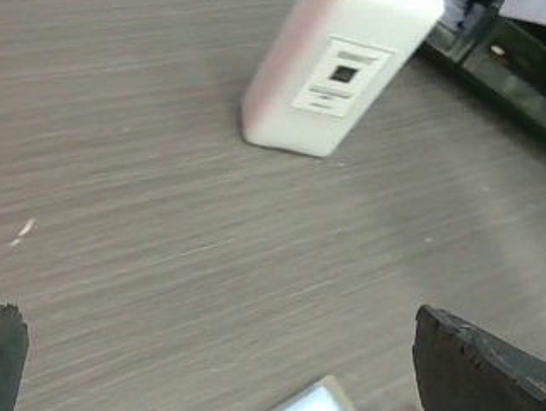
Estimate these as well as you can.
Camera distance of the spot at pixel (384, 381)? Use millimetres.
Roughly 456 millimetres
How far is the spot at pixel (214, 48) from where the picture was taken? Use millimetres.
Roughly 558 millimetres
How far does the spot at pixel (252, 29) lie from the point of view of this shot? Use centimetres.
Roughly 58.8 centimetres
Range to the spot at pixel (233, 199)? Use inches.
Roughly 19.1 inches
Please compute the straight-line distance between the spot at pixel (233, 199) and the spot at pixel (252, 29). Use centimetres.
Roughly 17.9 centimetres
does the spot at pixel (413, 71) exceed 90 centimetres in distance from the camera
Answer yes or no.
No
